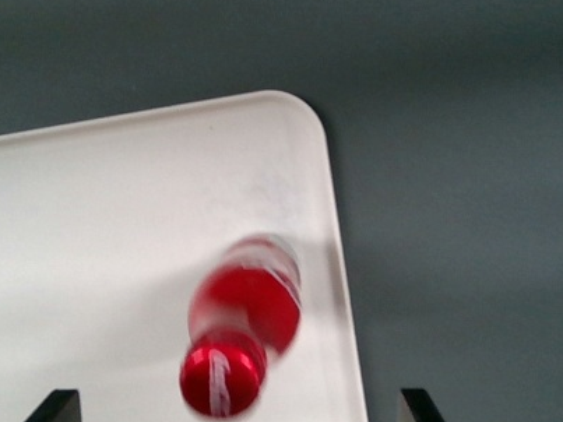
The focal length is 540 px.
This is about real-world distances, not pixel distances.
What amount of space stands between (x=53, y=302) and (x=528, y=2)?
36.0 centimetres

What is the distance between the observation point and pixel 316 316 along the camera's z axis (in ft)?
1.15

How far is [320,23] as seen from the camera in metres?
0.34

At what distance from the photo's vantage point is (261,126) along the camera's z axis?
34.3 centimetres

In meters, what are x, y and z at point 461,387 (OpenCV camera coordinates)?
(0.119, 0.117, 0.357)

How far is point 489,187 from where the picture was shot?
0.35m

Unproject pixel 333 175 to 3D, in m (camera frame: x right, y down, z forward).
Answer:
(0.033, -0.023, 0.346)

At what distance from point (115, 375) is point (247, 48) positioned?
0.759 feet

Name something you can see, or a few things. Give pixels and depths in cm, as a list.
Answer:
- bottle [245,323]: 20.1 cm
- tray [25,299]: 35.2 cm

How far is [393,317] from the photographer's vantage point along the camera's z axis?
0.35m

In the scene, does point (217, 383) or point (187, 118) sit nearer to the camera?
point (217, 383)

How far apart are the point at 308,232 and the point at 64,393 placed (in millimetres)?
228

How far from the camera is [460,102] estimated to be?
343 millimetres

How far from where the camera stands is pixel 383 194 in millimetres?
347

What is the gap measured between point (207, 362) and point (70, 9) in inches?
10.48

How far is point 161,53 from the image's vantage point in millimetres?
340

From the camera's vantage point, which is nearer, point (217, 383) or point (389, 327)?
point (217, 383)
